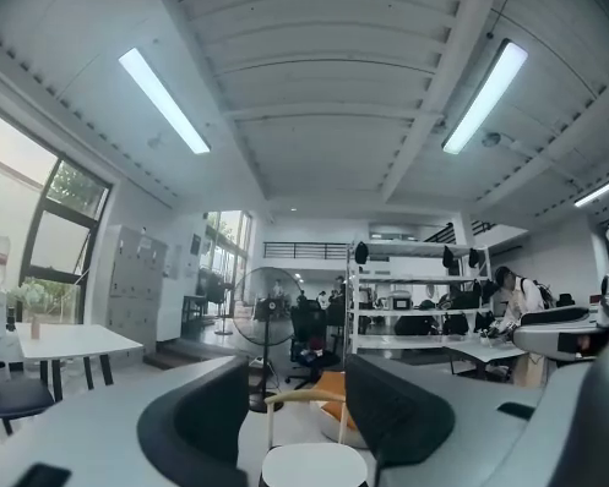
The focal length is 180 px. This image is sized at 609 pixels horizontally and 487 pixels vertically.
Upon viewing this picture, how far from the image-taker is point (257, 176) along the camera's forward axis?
8.834 ft

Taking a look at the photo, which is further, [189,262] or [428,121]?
[189,262]

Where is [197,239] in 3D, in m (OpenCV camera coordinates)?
(-2.620, -0.145, 4.212)

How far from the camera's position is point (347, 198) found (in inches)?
123.21

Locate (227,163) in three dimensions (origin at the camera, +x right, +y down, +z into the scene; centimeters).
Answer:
(-112.9, -120.8, 255.9)

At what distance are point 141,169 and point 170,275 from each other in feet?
6.247

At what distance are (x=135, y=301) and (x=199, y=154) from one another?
7.537ft

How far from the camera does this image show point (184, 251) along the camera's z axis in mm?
3725

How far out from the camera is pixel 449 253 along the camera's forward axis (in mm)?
2130

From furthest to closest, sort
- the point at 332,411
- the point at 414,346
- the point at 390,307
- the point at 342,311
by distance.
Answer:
1. the point at 342,311
2. the point at 390,307
3. the point at 414,346
4. the point at 332,411

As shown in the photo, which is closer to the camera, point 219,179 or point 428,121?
point 428,121

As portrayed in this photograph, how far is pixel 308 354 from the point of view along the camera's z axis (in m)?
1.985

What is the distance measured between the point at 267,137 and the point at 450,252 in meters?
2.756

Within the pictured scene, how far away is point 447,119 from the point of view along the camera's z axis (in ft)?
5.139

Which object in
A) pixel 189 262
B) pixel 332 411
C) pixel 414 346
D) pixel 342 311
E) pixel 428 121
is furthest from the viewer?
pixel 189 262

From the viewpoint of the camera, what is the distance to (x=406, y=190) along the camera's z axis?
117.21 inches

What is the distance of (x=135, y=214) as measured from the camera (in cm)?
247.7

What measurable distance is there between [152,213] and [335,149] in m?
3.274

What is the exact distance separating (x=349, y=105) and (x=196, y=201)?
316.5cm

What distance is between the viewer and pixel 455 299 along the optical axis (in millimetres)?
2077

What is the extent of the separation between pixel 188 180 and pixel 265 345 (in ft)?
9.691

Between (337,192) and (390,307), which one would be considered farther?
(337,192)

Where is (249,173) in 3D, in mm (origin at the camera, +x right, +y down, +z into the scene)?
(-759, -992, 2481)
